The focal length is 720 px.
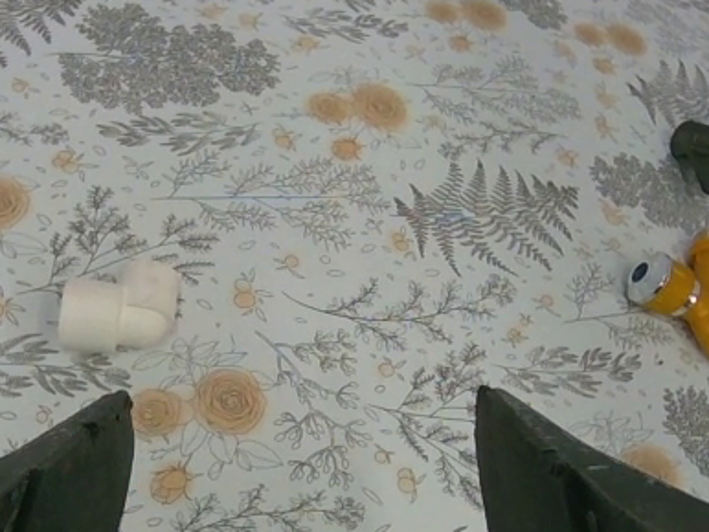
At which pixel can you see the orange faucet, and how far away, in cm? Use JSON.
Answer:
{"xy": [700, 290], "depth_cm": 50.4}

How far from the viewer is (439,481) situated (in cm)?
39.9

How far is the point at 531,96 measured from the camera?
608 millimetres

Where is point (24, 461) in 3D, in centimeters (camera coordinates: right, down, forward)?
(-4.8, 2.9, 10.1)

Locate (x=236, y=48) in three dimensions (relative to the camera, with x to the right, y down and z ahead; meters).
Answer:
(-0.088, -0.159, 0.536)

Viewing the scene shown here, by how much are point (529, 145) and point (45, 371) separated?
392mm

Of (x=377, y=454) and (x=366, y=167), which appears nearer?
(x=377, y=454)

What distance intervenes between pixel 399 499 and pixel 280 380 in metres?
0.09

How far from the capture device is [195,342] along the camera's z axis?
0.40 metres

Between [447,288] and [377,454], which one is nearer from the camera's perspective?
[377,454]

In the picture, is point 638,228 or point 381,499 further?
point 638,228

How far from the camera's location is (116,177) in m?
0.44

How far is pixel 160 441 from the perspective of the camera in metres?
0.36

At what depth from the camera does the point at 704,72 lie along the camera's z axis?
2.308 feet

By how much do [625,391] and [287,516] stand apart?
242 mm

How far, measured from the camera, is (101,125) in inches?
18.18

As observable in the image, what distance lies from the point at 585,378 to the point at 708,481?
3.85 inches

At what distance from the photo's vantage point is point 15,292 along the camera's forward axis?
0.38 meters
